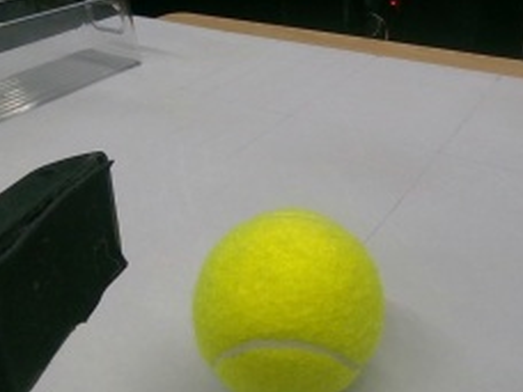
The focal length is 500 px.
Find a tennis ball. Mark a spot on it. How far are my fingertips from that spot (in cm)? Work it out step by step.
Where the fingertips would meet: at (359, 184), depth ≈ 11.2 cm
Tennis ball: at (290, 303), depth ≈ 14.6 cm
Ahead = object depth − fingertip depth = 14.6 − 11.2 = 3.4 cm
Right of the fingertips ≈ -1.8 cm
Down from the fingertips ≈ 3.7 cm
Straight-line distance = √(ahead² + right² + down²) = √(3.4² + (-1.8)² + 3.7²) = 5.3 cm
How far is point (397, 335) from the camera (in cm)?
20.3
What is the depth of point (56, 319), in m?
0.07
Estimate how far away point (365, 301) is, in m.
0.16
